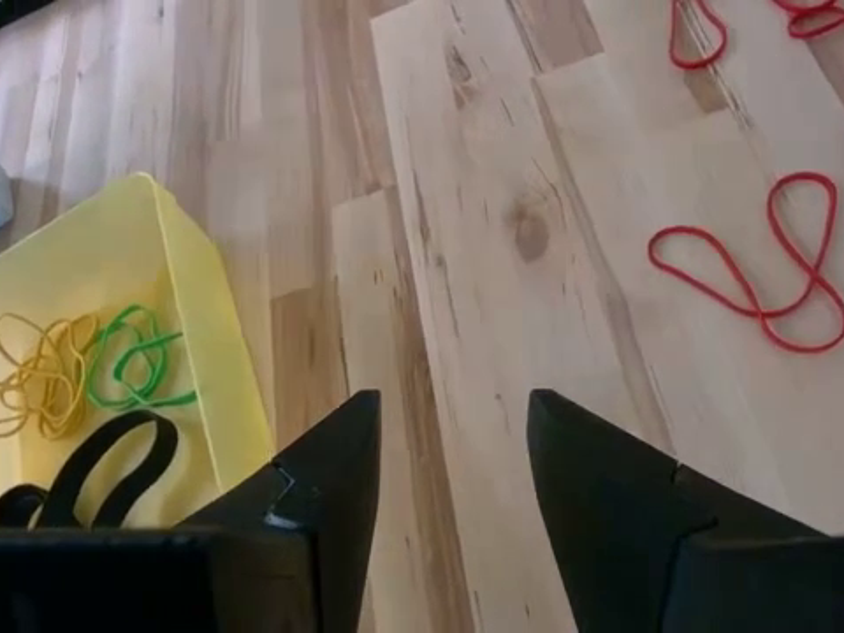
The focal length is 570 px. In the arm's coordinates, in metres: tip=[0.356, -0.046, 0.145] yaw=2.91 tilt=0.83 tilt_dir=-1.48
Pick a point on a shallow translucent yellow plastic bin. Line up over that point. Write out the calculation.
Shallow translucent yellow plastic bin: pixel (122, 254)
Where the gripper would land: (561, 508)
Offset right in the image ≈ -0.244 m
Offset up in the image ≈ 0.156 m
Image right, in the arm's axes = (cos(yaw), sin(yaw)) = (cos(2.91), sin(2.91)) = (-0.973, 0.230)
Image up, in the arm's axes = (-sin(yaw), cos(yaw)) = (-0.230, -0.973)
Move = offset right × image right + offset up × image up = -0.244 × (-0.973, 0.230) + 0.156 × (-0.230, -0.973) = (0.202, -0.208) m
Target = tip + move = (0.356, -0.046) + (0.202, -0.208) = (0.558, -0.254) m
Distance to move = √(0.202² + (-0.208)²) = 0.290 m
Lined up to begin with (within 0.02 m)? 0.290 ≥ 0.02, so no
